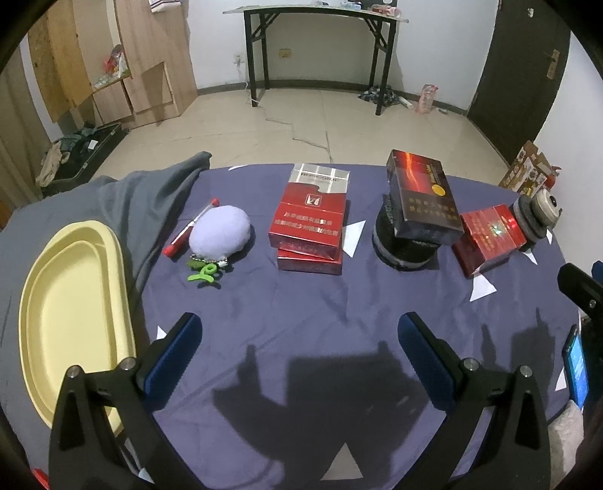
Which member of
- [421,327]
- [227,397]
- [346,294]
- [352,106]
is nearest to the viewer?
[421,327]

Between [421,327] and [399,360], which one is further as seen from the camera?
[399,360]

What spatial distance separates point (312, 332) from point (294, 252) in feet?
0.235

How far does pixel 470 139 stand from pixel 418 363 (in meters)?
2.098

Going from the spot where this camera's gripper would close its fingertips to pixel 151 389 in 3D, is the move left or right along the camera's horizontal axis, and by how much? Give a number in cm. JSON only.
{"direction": "left", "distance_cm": 5.0}

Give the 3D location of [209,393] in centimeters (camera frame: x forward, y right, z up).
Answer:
(16.0, -7.8, -13.0)

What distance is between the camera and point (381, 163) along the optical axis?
105.9 centimetres

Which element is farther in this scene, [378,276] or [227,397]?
[378,276]

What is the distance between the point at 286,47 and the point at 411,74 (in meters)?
1.070

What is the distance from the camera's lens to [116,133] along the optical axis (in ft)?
3.781

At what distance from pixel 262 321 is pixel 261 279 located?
4.0cm

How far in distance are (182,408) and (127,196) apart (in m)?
0.268

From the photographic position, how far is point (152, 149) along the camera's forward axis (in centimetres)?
113.7

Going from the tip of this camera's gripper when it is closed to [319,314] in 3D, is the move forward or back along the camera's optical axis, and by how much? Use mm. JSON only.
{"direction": "forward", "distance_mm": 67}

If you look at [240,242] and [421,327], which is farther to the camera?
[240,242]

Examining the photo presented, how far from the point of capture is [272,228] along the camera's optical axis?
7.34 inches

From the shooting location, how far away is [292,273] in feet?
0.711

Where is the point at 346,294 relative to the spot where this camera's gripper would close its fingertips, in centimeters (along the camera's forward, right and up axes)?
(7.6, 4.3, -1.1)

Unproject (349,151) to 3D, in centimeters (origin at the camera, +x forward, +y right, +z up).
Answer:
(109.5, 26.0, 48.3)

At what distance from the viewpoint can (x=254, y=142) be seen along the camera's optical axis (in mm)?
1115

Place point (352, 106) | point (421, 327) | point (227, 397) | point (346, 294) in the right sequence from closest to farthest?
1. point (421, 327)
2. point (227, 397)
3. point (346, 294)
4. point (352, 106)

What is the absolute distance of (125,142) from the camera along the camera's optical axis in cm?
123.1

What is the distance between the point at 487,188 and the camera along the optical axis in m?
0.286

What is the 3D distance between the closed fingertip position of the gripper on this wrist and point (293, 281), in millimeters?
82

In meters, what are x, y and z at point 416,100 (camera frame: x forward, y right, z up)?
(1.587, 1.066, 1.314)

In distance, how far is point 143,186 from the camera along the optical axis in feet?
0.810

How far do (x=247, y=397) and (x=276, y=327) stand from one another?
0.228 ft
